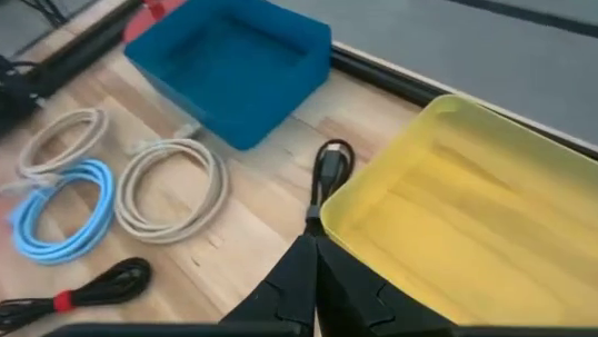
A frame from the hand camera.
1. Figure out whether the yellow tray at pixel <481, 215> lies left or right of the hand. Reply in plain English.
Right, judging by the image.
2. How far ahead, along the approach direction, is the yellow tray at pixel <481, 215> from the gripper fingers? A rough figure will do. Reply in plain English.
About 221 mm, forward only.
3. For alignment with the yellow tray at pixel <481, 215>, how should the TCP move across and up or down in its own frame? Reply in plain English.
Move 184 mm right and 90 mm down.
